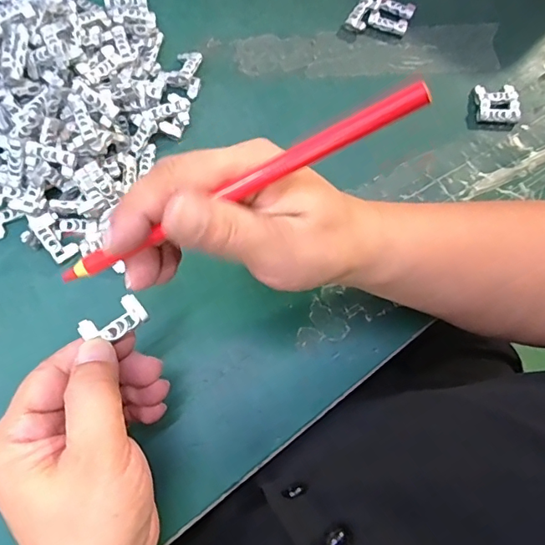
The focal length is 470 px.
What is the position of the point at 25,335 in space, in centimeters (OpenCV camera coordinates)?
(-15.2, 3.9, 29.2)

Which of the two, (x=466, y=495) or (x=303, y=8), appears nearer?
(x=466, y=495)

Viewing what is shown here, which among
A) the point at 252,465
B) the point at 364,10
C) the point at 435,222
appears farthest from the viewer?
the point at 364,10

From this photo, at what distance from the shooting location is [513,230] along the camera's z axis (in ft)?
0.855

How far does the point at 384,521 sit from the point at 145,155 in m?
0.254

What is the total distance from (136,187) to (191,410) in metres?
0.152

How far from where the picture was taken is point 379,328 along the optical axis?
30.2 centimetres

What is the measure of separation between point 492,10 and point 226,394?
0.358 metres

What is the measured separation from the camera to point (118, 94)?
30.8 cm

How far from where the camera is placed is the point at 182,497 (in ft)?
0.874

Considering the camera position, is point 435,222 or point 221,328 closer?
point 435,222

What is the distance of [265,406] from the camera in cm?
28.5

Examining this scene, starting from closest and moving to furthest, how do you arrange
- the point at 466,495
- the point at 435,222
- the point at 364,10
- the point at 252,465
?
the point at 466,495 → the point at 435,222 → the point at 252,465 → the point at 364,10

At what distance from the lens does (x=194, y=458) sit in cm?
27.4

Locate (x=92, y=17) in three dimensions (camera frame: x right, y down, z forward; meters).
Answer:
(-0.125, -0.176, 0.329)

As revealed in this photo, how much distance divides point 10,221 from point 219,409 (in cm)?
17.7

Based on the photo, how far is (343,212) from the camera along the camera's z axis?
210 mm

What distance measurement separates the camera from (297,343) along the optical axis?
29.7 centimetres

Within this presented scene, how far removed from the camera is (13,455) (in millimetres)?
190

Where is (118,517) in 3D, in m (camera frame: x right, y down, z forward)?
(-0.061, 0.097, 0.188)

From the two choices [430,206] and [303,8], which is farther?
[303,8]

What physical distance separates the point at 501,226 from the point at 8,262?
0.295m

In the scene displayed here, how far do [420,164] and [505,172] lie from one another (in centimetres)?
6.3
